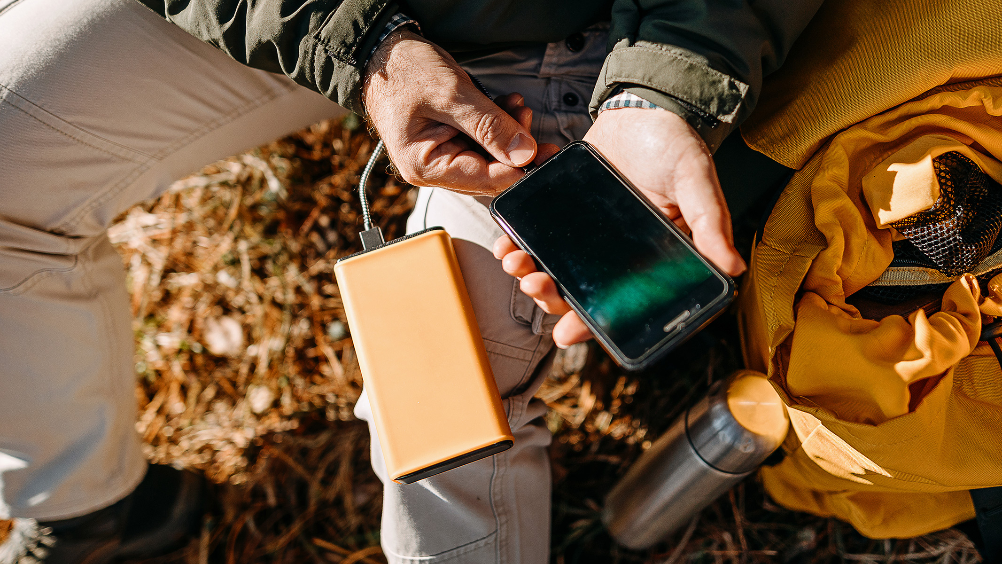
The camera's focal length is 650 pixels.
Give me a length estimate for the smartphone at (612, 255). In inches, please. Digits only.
5.9
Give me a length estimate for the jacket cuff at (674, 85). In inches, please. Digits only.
3.8
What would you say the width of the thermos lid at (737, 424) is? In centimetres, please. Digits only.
7.0
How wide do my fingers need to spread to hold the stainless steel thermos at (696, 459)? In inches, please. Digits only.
2.9
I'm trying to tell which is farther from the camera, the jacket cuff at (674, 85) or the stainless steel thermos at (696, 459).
stainless steel thermos
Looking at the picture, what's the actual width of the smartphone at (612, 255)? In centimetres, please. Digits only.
8.5
